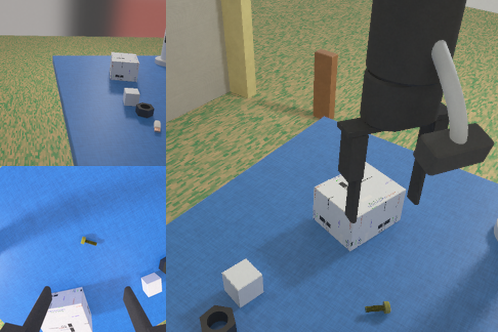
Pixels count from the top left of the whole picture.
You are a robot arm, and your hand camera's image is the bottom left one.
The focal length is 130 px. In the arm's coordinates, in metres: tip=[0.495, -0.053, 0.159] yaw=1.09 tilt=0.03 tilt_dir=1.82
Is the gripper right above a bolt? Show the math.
Bolt: pixel (87, 241)
Where the gripper would land: (86, 255)
Gap right in the image ~ 0.003 m
Gap up in the image ~ 0.031 m
Image right, in the arm's axes = (cos(yaw), sin(yaw)) = (cos(1.09), sin(1.09)) = (0.462, 0.887)
Image up, in the arm's axes = (-sin(yaw), cos(yaw)) = (-0.887, 0.462)
Move = gap right * image right + gap up * image up = 0.003 * (0.462, 0.887) + 0.031 * (-0.887, 0.462) = (-0.026, 0.017) m
Goal = tip + move = (0.495, -0.053) + (-0.026, 0.017) = (0.469, -0.036) m
Distance to move = sqrt((-0.026)**2 + 0.017**2) = 0.031 m
Lined up (within 0.02 m)? 0.031 >= 0.02, so no
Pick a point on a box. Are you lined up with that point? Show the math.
Box: pixel (68, 312)
Where the gripper would land: (86, 255)
Gap right in the image ~ -0.035 m
Gap up in the image ~ -0.097 m
Image right, in the arm's axes = (cos(yaw), sin(yaw)) = (cos(1.09), sin(1.09)) = (0.462, 0.887)
Image up, in the arm's axes = (-sin(yaw), cos(yaw)) = (-0.887, 0.462)
Move = gap right * image right + gap up * image up = -0.035 * (0.462, 0.887) + (-0.097) * (-0.887, 0.462) = (0.070, -0.076) m
Goal = tip + move = (0.495, -0.053) + (0.070, -0.076) = (0.565, -0.129) m
Distance to move = sqrt(0.070**2 + (-0.076)**2) = 0.103 m
Lined up (within 0.02 m)? 0.103 >= 0.02, so no
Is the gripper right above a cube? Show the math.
Cube: pixel (151, 284)
Where the gripper would land: (86, 255)
Gap right in the image ~ 0.141 m
Gap up in the image ~ -0.057 m
Image right, in the arm's axes = (cos(yaw), sin(yaw)) = (cos(1.09), sin(1.09)) = (0.462, 0.887)
Image up, in the arm's axes = (-sin(yaw), cos(yaw)) = (-0.887, 0.462)
Move = gap right * image right + gap up * image up = 0.141 * (0.462, 0.887) + (-0.057) * (-0.887, 0.462) = (0.116, 0.099) m
Goal = tip + move = (0.495, -0.053) + (0.116, 0.099) = (0.611, 0.046) m
Distance to move = sqrt(0.116**2 + 0.099**2) = 0.153 m
Lined up (within 0.02 m)? 0.153 >= 0.02, so no
